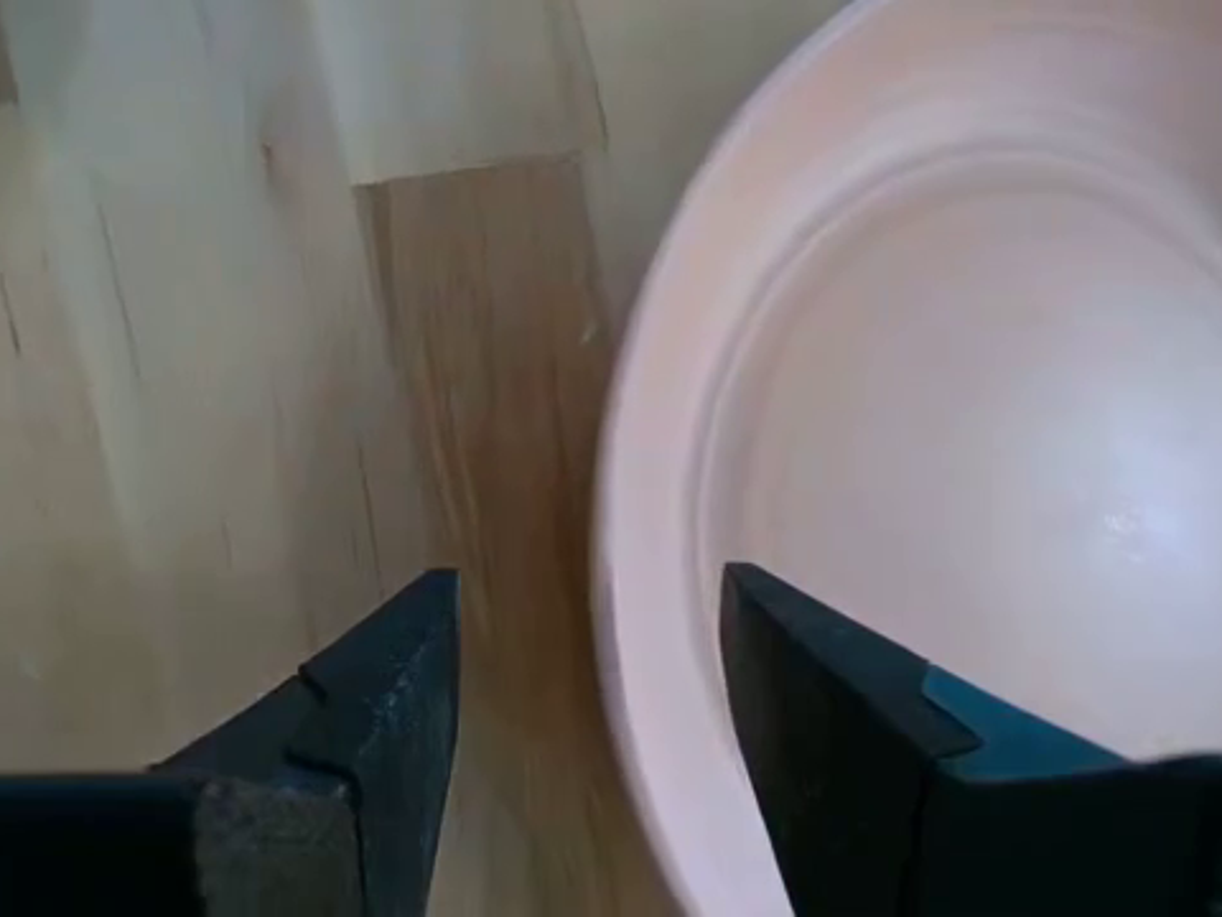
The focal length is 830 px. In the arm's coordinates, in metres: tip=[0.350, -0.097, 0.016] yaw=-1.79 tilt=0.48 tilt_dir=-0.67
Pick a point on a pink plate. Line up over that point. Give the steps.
Pink plate: at (963, 411)
Spot straight below the gripper: (543, 582)
Gap right in the picture ≈ 0.082 m
Gap up in the picture ≈ 0.031 m
Picture right, in the arm's axes = (cos(yaw), sin(yaw)) = (cos(-1.79), sin(-1.79)) = (-0.217, -0.976)
Picture up, in the arm's axes = (-sin(yaw), cos(yaw)) = (0.976, -0.217)
Move = gap right × picture right + gap up × picture up = 0.082 × (-0.217, -0.976) + 0.031 × (0.976, -0.217) = (0.012, -0.087) m
Target = tip + move = (0.350, -0.097) + (0.012, -0.087) = (0.362, -0.184) m
Length of the move = √(0.012² + (-0.087)²) = 0.088 m
Lined up already (within 0.02 m)? 0.088 ≥ 0.02, so no
